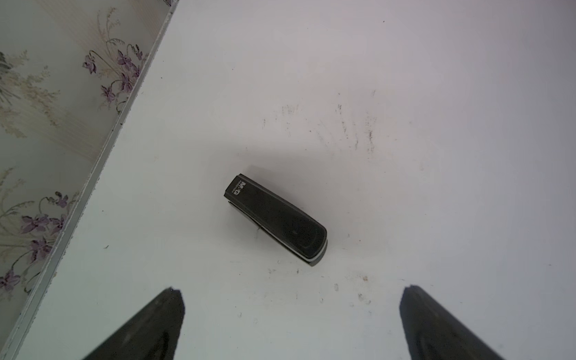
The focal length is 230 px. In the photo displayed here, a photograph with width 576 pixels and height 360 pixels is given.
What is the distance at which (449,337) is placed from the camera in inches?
2.75

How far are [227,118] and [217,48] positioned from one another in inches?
4.50

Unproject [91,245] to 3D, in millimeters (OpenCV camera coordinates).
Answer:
(-199, 62, 245)

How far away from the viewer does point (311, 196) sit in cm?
24.5

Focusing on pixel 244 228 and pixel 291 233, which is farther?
pixel 244 228

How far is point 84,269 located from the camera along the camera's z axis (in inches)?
9.37

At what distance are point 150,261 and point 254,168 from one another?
13.2 cm

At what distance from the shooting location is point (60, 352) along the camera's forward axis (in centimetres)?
21.7

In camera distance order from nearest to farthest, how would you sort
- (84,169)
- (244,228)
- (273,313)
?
1. (273,313)
2. (244,228)
3. (84,169)

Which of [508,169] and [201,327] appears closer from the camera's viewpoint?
[201,327]

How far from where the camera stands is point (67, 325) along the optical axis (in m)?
0.22

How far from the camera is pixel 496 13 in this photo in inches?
12.55

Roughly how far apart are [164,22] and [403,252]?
1.667ft

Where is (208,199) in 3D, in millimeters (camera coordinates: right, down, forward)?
(-85, 19, 252)

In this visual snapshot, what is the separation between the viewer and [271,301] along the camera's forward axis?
21.7cm

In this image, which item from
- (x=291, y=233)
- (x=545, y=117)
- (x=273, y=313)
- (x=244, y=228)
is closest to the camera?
(x=291, y=233)

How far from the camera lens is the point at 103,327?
0.22 metres

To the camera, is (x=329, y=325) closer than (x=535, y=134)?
Yes

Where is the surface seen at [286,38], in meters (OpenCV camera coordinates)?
(-0.002, -0.190, 0.323)

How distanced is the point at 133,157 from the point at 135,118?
0.05 m

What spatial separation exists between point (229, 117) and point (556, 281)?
35.6 cm

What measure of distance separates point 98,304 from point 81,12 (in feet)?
1.04

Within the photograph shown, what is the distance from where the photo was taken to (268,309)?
0.21m
